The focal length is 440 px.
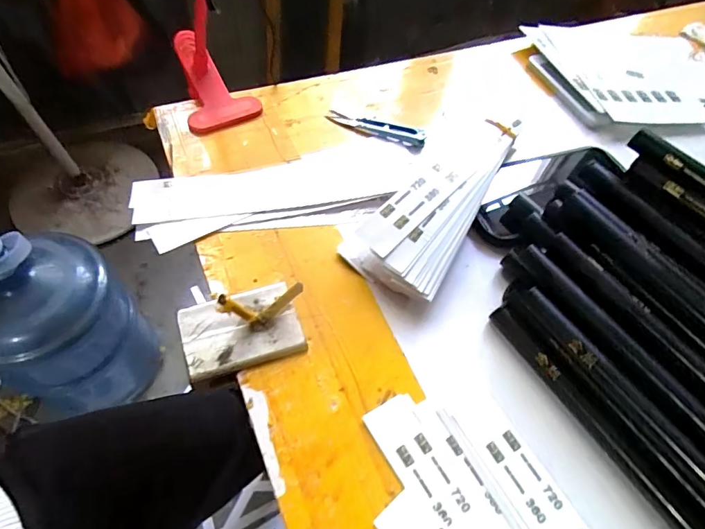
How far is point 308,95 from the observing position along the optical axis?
1.518 ft

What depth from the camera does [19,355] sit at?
2.207 feet

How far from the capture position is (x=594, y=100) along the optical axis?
47.9 cm

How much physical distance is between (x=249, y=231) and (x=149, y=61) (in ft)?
4.54

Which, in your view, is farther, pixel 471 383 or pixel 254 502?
pixel 254 502

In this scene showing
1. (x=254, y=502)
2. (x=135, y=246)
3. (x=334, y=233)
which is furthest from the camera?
(x=135, y=246)

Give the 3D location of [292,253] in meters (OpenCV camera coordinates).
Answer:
(-0.049, -0.009, 0.360)

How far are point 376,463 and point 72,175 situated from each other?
126.4cm

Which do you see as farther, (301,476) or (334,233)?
(334,233)

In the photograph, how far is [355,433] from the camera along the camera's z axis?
283 mm

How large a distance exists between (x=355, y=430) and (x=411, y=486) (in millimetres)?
47

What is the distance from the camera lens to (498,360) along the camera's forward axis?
0.32m

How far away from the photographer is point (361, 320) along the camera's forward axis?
0.33 meters

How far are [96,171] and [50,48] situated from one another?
538 millimetres

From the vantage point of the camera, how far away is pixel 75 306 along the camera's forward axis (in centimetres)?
73.0

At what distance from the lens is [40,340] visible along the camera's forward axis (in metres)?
0.69

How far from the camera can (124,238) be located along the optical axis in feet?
3.91

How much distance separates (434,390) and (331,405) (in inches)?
2.81

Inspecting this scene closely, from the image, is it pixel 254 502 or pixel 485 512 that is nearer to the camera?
pixel 485 512

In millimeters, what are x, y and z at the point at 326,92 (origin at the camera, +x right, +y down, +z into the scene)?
(-28, -180, 466)

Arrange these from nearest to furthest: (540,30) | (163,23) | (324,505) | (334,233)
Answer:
(324,505) < (334,233) < (540,30) < (163,23)

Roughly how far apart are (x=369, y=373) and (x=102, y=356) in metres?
0.70

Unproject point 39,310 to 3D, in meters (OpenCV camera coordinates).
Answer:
(-0.511, 0.076, 0.705)
